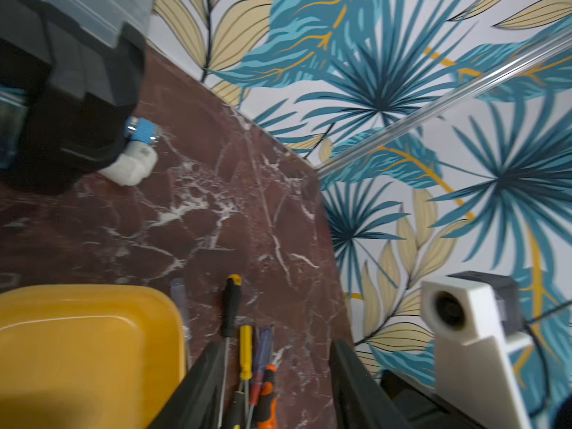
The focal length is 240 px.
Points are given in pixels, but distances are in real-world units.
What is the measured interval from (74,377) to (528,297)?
81.1cm

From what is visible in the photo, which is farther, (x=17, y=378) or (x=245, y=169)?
(x=245, y=169)

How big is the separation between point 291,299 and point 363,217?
1.397 feet

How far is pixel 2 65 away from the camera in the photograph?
124 millimetres

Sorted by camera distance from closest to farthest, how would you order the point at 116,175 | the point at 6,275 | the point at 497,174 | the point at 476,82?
the point at 6,275 < the point at 116,175 < the point at 497,174 < the point at 476,82

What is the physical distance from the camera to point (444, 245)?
26.44 inches

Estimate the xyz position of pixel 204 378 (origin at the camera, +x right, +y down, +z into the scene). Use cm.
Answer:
(-2.5, 4.6, 7.2)

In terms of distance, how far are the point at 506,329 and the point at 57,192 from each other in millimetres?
385

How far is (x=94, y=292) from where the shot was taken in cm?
19.8

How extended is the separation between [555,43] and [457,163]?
324 millimetres

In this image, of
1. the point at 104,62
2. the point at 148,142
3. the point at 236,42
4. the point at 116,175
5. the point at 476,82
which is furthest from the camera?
the point at 476,82

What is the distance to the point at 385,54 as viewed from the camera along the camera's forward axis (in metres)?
0.582

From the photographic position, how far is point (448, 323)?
0.159 meters

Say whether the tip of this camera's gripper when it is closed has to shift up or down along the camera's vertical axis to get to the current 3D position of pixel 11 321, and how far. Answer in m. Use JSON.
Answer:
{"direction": "down", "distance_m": 0.033}

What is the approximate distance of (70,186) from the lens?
0.240m

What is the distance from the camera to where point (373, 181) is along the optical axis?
0.832 meters

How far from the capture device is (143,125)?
1.047 feet

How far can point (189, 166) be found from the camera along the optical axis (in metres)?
0.410

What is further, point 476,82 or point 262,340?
point 476,82

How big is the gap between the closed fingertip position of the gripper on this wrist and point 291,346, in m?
0.427

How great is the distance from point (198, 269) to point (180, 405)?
1.049ft

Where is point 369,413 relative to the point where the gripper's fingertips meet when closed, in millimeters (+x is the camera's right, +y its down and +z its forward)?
(25, -4, -34)

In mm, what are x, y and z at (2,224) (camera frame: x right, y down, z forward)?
(-259, 8, 208)

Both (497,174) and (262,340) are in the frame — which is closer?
(262,340)

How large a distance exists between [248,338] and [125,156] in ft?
0.984

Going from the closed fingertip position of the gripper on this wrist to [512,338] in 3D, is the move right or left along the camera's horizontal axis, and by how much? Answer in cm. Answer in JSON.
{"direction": "right", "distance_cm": 13.3}

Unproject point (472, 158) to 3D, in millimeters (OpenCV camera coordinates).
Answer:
(507, -144, 678)
